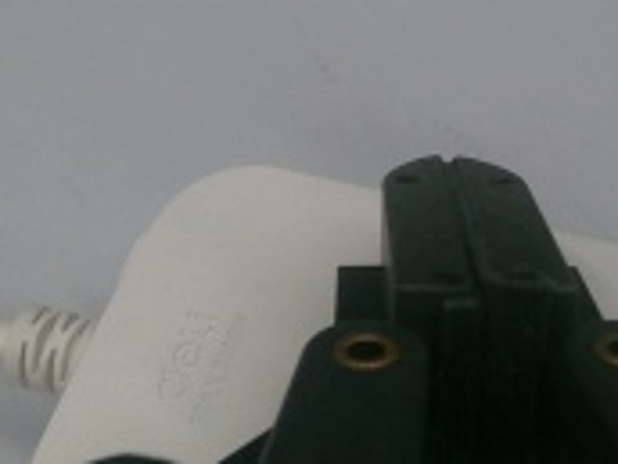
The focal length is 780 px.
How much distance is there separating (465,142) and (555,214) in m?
0.025

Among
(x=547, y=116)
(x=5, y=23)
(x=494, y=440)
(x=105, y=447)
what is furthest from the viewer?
(x=5, y=23)

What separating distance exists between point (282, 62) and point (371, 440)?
0.451 feet

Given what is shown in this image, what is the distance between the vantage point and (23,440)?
13.9cm

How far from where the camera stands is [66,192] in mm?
166

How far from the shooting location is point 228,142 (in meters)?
0.171

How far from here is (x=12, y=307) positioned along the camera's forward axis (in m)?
0.153

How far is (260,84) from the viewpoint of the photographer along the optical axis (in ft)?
0.587

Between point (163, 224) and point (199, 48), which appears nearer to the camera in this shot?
point (163, 224)

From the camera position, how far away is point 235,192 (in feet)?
0.406

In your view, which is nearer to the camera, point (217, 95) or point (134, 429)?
point (134, 429)

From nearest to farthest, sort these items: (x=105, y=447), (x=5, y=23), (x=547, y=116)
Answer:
(x=105, y=447) < (x=547, y=116) < (x=5, y=23)

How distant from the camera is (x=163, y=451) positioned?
0.104 m

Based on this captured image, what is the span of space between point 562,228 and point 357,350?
0.098 m

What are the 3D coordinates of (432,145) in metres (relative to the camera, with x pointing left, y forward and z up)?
(-0.027, 0.167, 0.019)

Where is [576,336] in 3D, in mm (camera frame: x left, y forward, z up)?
(-23, 66, -9)

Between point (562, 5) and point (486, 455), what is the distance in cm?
14.8

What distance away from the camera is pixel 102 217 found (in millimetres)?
162

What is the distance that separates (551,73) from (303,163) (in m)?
0.062

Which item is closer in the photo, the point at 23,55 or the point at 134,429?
the point at 134,429

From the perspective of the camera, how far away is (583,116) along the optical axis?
0.169 m

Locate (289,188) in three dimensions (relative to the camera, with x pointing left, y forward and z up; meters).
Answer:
(0.003, 0.124, 0.007)

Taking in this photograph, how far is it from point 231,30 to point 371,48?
3.4 centimetres
